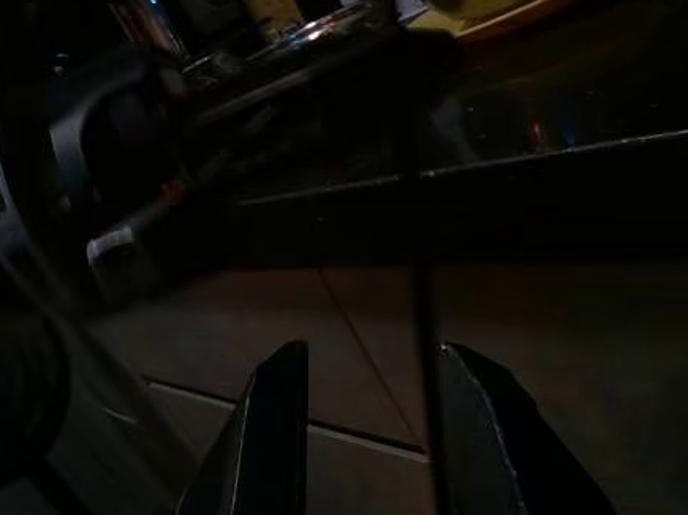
Quick one: depth of the surface at column 674, row 138? Answer in a sentence. The camera is 20.5 cm from the surface at column 674, row 138.
Which is the closer of the two, the surface at column 391, row 503 or the surface at column 275, row 425? Tell me briefly. Closer: the surface at column 275, row 425
In terms of depth, which comes first from the camera: the surface at column 388, row 430 or the surface at column 193, row 501? Answer in a sentence. The closer one is the surface at column 193, row 501.
